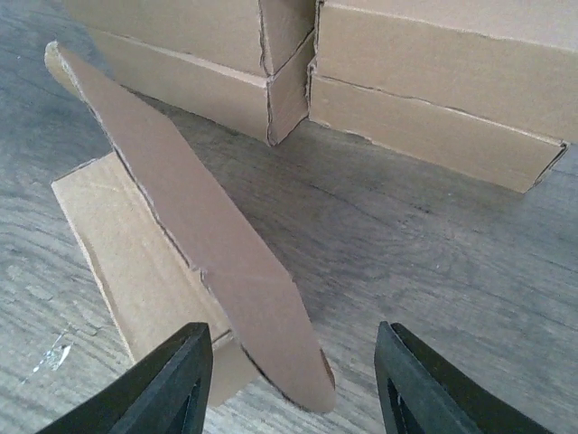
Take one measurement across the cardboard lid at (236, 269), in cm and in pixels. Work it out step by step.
True size ≈ 14.2 cm
Endpoints: (98, 70), (332, 407)
Size in pixels = √((332 − 98)² + (407 − 70)²) = 410 px
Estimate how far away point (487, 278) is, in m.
0.23
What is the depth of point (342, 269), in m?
0.24
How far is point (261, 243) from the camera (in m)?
0.14
